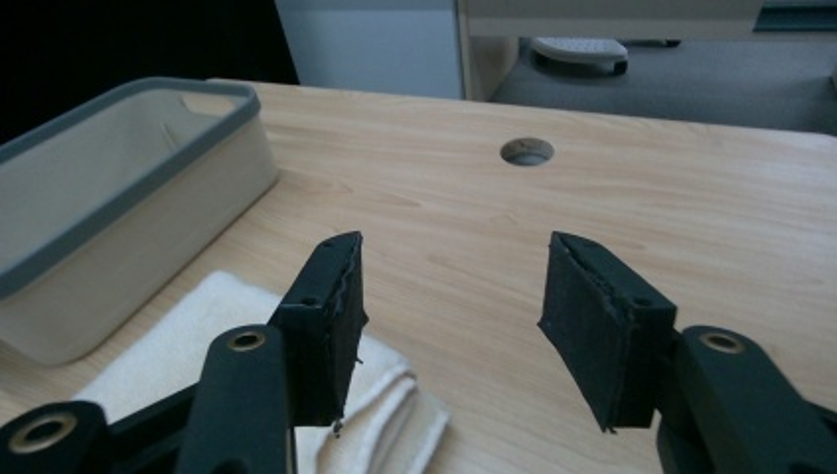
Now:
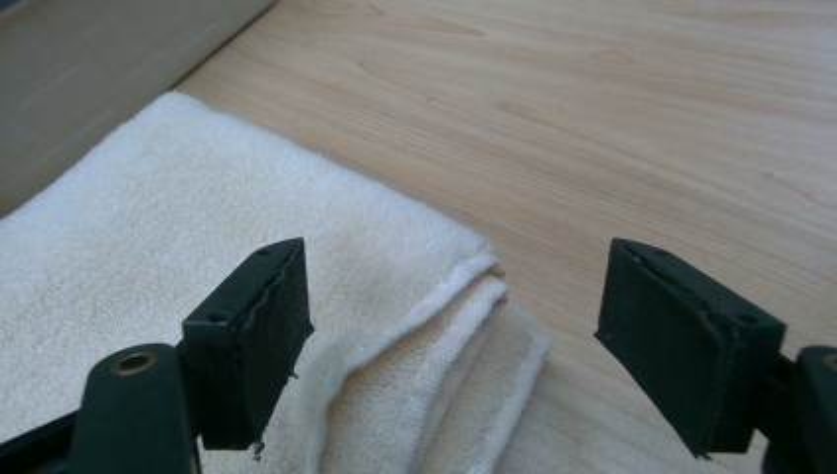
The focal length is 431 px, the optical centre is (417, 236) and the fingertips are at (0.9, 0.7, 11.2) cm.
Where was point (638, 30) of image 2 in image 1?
[520, 200]
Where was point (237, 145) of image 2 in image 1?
[262, 306]
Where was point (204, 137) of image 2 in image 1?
[242, 302]
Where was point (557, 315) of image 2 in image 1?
[461, 399]
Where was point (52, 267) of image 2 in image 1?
[157, 387]
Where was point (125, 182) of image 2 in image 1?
[196, 333]
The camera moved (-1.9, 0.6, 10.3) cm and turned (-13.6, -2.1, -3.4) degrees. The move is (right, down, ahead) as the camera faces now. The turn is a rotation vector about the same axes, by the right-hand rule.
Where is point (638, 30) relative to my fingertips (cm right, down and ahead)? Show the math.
In image 1: (520, 200)
Lens distortion: small
Without the rotation = (520, 200) rotated by (13.6, 2.1, 3.4) degrees = (548, 99)
Parallax in x = 548 - 638 = -90 px
Pixels from centre = 548 - 417 = 131 px
Depth = (focal length × move right - pixels from centre × move ahead) / parallax = (431 × (-1.9) - 131 × 10.3) / (-90) = (-818.9 - 1349.3) / (-90) = -2168.2 / (-90) = 24.1 cm
Right of the camera ≈ 12.5 cm
Down from the camera ≈ -11.6 cm
From the fingertips = (right, down, depth) - fingertips = (12.5, -11.6, 24.1) - (0.9, 0.7, 11.2) = (11.6, -12.3, 12.9) cm
Between the fingers? no
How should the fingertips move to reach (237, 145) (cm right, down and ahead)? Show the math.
In image 1: (262, 306)
Lens distortion: small
Without the rotation = (262, 306) rotated by (13.6, 2.1, 3.4) degrees = (280, 194)
Parallax in y = 194 - 145 = 49 px
Pixels from centre = 194 - 236 = -42 px
Depth = (focal length × move down - pixels from centre × move ahead) / parallax = (431 × 0.6 - (-42) × 10.3) / 49 = (258.6 - (-432.6)) / 49 = 691.2 / 49 = 14.1 cm
Right of the camera = (x - centre x) × depth / focal length = (237 - 417) × 14.1 / 431 = -5.9 cm
Down from the camera = (y - centre y) × depth / focal length = (145 - 236) × 14.1 / 431 = -3.0 cm
From the fingertips = (right, down, depth) - fingertips = (-5.9, -3.0, 14.1) - (0.9, 0.7, 11.2) = (-6.8, -3.7, 2.9) cm
Between the fingers? no
